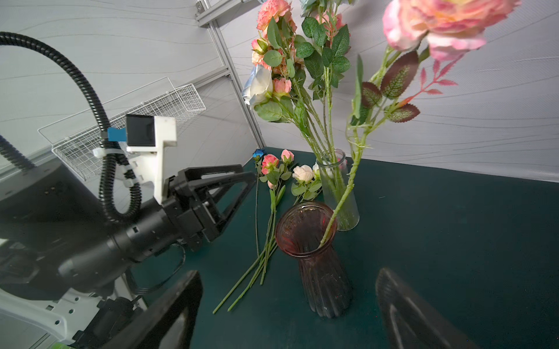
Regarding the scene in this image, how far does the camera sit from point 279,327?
40.3 cm

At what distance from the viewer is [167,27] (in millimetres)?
738

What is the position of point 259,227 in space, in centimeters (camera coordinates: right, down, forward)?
(-8.2, 17.1, 63.1)

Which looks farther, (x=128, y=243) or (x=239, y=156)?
(x=239, y=156)

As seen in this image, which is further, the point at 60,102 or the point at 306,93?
the point at 60,102

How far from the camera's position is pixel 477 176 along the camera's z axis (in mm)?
540

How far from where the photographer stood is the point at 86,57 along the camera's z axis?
0.588 m

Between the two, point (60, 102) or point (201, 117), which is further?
point (201, 117)

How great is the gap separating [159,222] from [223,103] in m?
0.777

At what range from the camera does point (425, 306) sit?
6.6cm

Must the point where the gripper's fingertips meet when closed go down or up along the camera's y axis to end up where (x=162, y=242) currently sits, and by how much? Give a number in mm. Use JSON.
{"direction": "down", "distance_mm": 32}

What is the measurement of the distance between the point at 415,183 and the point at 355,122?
0.467 metres

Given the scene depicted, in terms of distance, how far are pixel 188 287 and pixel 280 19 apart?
17.58 inches

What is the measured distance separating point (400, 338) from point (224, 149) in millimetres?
936

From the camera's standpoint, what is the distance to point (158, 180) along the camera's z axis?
0.231 m

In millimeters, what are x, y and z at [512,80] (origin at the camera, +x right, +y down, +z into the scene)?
(487, -180, 417)

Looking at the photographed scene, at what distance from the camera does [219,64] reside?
2.964 ft

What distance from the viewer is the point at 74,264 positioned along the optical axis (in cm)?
22.1

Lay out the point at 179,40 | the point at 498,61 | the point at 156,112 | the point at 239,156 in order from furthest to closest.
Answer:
the point at 239,156 > the point at 179,40 > the point at 156,112 > the point at 498,61

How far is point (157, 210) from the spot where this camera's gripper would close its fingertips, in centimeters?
20.8

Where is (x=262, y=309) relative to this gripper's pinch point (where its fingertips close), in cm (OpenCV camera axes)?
(-5.1, 24.0, 34.5)

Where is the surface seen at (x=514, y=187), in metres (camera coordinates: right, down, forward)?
(0.568, 0.039, 0.483)

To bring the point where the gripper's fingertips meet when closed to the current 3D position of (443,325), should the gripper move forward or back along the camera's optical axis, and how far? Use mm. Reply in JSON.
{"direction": "back", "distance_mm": 37}

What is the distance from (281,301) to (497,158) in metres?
0.636

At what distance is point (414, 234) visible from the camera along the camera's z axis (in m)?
0.470

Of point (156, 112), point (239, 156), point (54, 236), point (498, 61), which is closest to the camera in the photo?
point (54, 236)

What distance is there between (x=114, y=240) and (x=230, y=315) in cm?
33.3
